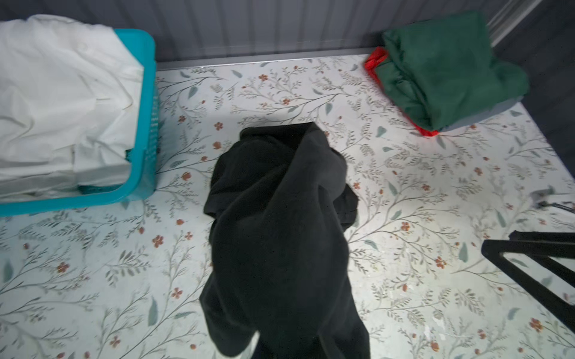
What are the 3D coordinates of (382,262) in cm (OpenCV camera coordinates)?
(15.6, 12.8, 33.3)

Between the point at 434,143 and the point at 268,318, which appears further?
the point at 434,143

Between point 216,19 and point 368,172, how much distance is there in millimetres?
414

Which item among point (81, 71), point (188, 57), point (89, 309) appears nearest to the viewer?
point (89, 309)

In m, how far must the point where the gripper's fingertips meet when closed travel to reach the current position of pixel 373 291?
0.284

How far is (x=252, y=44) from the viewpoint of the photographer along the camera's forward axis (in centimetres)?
46.4

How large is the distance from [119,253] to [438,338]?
1.622ft

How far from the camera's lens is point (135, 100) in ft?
1.224

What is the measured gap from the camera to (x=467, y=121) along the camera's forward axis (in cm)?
40.4

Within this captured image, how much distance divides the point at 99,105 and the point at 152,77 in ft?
0.541

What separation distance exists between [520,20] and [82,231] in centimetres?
102.3

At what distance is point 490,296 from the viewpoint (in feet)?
1.083

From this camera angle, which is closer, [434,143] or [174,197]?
[174,197]

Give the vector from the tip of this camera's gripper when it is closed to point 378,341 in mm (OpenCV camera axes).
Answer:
(133, 171, 200)

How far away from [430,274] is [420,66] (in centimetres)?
36.0

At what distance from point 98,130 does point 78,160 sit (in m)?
0.060

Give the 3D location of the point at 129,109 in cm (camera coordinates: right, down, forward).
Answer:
(-29.2, -12.1, 37.1)

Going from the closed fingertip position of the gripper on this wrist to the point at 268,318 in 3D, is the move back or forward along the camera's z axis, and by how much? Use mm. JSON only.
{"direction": "back", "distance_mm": 17}

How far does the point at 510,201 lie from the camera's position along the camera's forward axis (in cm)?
39.3

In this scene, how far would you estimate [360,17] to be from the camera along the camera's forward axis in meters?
0.457

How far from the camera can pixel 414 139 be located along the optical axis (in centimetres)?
42.2

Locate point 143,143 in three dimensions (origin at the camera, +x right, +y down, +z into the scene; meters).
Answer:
(-0.180, -0.042, 0.252)

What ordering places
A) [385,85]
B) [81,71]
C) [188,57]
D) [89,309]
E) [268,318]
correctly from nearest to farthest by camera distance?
1. [268,318]
2. [89,309]
3. [81,71]
4. [385,85]
5. [188,57]

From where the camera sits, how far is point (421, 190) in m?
0.383

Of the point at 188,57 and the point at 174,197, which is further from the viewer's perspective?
the point at 188,57

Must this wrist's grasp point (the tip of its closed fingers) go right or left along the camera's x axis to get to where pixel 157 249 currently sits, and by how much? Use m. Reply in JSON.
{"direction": "left", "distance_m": 0.199}

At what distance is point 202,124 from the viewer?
1.273 feet
